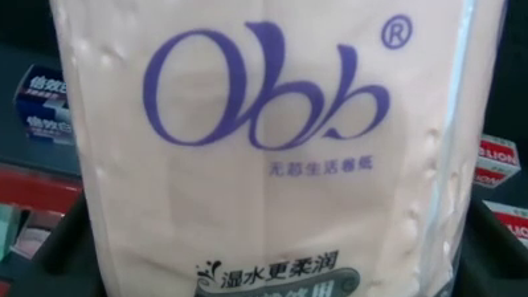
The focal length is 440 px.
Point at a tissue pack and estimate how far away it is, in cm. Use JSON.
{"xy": [262, 122], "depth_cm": 6.0}
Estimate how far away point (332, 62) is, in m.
0.057
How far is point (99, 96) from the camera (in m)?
0.063
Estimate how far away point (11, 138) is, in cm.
40.8
